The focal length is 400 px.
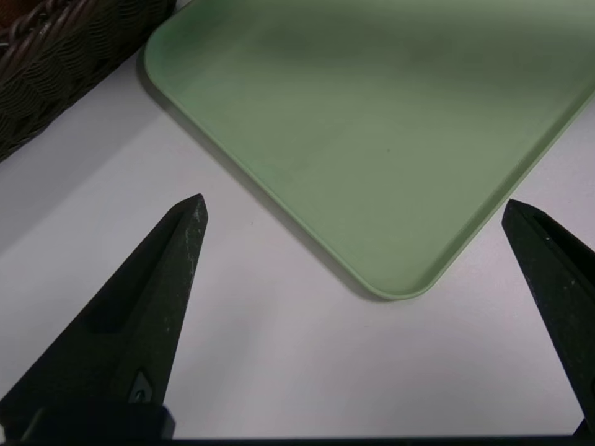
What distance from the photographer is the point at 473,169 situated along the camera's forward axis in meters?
0.29

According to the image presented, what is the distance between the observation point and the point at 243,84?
0.986ft

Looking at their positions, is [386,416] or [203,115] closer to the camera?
[386,416]

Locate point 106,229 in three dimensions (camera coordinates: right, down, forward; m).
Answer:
(-0.128, 0.004, 0.278)

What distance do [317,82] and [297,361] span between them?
202 millimetres

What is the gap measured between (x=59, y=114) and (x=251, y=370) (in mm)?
223

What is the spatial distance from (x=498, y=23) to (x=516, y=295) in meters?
0.22

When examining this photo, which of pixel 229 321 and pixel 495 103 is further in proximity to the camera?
pixel 495 103

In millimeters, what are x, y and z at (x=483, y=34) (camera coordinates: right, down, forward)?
(153, -154, 316)

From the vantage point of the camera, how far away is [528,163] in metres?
0.29

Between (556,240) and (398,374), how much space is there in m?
0.19

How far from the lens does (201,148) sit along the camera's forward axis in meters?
0.29

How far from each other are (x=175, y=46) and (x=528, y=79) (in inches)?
10.91

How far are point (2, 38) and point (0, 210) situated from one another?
13.0 cm

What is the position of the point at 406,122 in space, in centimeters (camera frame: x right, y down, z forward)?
(8.3, -7.6, 29.8)

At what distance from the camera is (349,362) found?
10.40 inches

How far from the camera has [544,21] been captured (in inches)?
12.61

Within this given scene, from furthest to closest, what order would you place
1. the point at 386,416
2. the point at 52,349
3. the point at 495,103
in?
1. the point at 495,103
2. the point at 386,416
3. the point at 52,349

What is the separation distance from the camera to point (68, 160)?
0.943 ft

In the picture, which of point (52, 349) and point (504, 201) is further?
point (504, 201)

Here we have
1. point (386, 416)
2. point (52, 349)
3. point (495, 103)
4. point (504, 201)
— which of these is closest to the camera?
point (52, 349)

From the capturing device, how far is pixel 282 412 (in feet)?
0.84

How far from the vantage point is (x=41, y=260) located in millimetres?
273
